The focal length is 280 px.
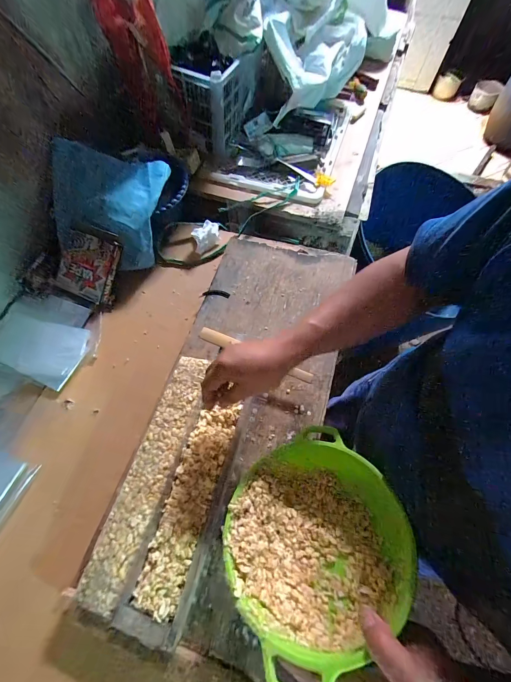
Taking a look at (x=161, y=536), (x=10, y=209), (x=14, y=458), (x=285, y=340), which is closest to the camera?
(x=285, y=340)

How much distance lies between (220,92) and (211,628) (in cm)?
99.4

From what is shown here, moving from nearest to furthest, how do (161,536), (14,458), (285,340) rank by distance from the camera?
(285,340) < (161,536) < (14,458)

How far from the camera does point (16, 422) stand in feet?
1.76

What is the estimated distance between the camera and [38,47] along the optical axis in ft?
1.68

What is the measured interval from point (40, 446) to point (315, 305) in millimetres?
591

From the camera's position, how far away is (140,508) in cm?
41.7

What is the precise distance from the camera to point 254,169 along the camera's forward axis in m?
0.77

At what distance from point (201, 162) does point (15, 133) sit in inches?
15.48

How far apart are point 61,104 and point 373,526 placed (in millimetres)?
935

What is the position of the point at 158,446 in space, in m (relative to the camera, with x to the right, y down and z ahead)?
(-0.156, 0.170, 0.451)

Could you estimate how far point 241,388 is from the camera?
1.234ft

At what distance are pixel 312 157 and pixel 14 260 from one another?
0.78m

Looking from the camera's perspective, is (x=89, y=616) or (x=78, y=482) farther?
(x=78, y=482)

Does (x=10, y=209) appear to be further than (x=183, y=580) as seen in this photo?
Yes

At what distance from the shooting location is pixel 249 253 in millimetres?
657

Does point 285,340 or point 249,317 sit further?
point 249,317

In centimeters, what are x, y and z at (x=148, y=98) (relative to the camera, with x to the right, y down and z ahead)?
(-25.0, -56.8, 65.5)

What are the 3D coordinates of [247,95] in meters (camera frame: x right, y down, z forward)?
(-0.022, -0.656, 0.748)

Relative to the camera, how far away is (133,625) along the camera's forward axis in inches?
14.01

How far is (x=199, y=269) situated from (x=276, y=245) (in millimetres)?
196

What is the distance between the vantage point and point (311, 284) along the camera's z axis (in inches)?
24.14

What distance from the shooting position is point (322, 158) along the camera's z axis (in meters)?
0.79
